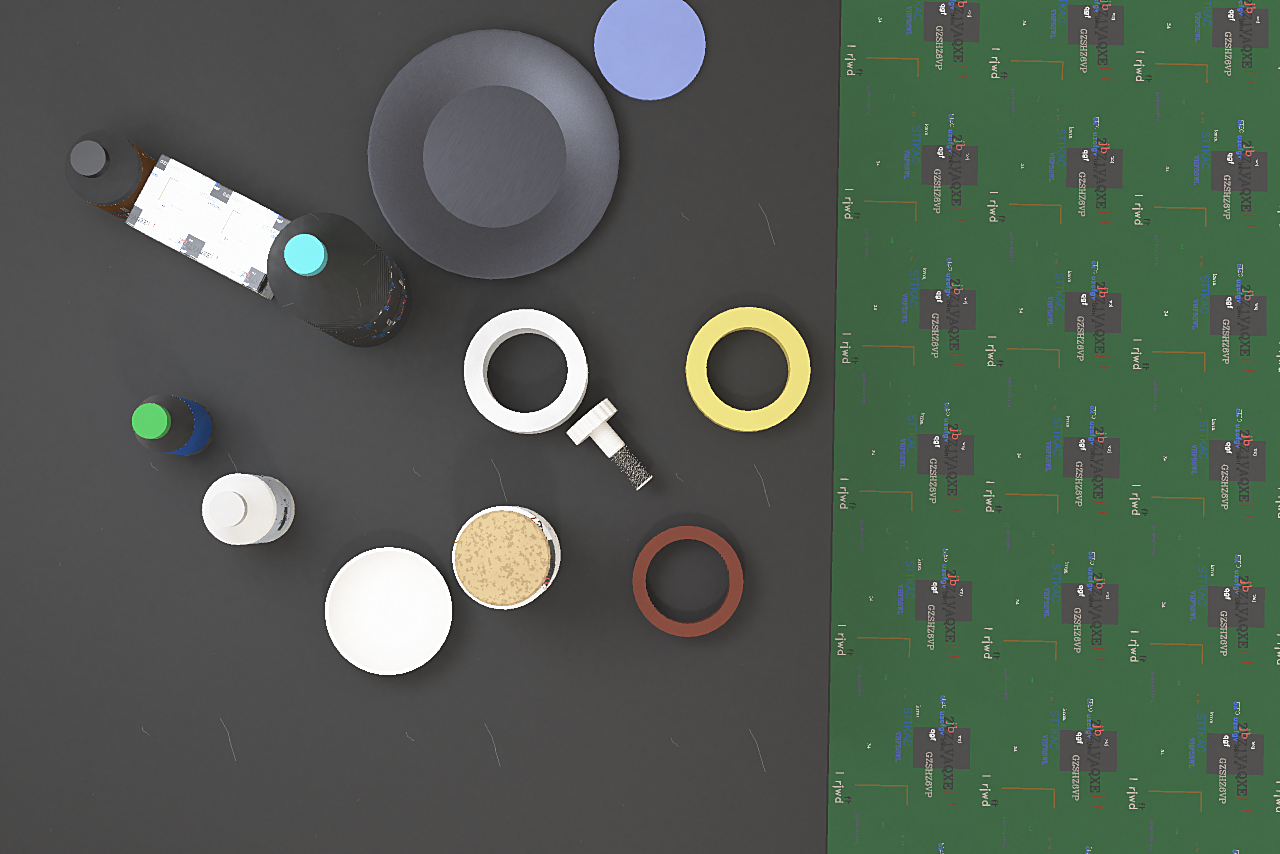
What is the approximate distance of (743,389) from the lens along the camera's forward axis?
1738mm

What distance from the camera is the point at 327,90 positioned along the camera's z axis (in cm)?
175.0

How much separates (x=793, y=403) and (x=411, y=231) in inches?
14.98

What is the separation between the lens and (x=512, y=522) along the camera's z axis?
5.261 ft

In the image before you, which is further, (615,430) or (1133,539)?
(1133,539)

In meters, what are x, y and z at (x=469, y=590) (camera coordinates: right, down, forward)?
(-0.144, 0.138, 1.601)

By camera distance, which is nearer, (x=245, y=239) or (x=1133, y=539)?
(x=245, y=239)

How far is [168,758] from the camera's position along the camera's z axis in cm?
172.3

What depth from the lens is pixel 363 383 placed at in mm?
1738

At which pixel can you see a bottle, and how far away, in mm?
[248, 509], 1607 mm

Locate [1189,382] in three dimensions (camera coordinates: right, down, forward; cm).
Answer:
(77.5, -6.3, 268.0)

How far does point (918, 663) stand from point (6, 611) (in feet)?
4.440

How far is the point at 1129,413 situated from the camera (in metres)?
2.678

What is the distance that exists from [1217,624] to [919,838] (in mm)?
514

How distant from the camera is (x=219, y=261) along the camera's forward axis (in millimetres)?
1671

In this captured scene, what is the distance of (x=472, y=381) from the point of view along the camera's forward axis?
66.53 inches

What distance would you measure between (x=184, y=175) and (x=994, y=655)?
1.441m

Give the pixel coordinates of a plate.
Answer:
(493, 154)
